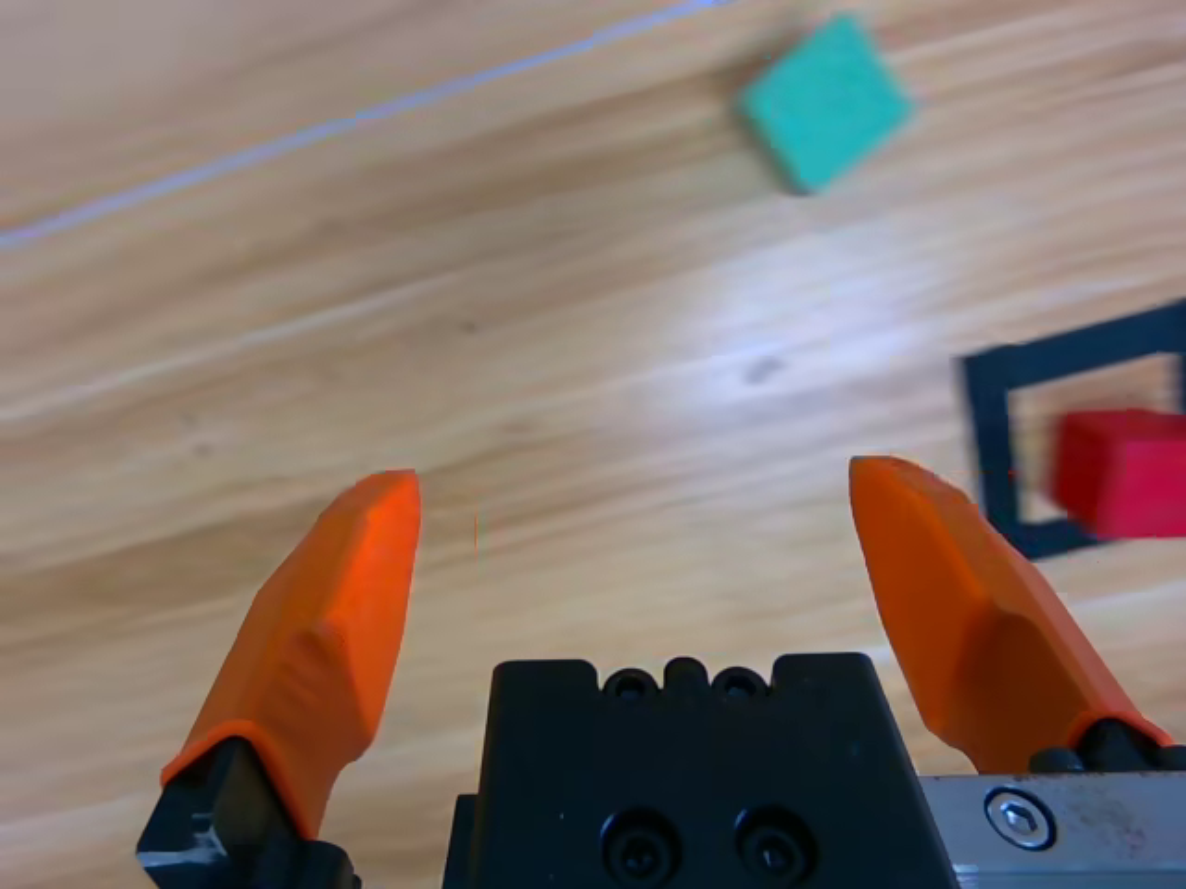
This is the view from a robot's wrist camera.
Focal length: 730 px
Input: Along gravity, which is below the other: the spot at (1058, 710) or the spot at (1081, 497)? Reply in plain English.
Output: It's the spot at (1081, 497).
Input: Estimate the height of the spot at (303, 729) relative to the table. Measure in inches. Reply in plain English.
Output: It's 9 inches up.
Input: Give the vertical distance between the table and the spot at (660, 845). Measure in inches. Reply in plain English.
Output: It's 10 inches up.
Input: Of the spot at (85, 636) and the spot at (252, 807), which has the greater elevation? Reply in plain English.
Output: The spot at (252, 807) is higher.
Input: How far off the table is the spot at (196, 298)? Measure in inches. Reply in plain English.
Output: Its height is 0 inches.
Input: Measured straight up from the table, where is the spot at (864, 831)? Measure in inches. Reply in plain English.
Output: Its height is 10 inches.
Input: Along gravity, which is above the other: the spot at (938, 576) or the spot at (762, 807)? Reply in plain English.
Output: It's the spot at (762, 807).
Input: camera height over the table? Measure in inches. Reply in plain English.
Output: The camera is at 12 inches.
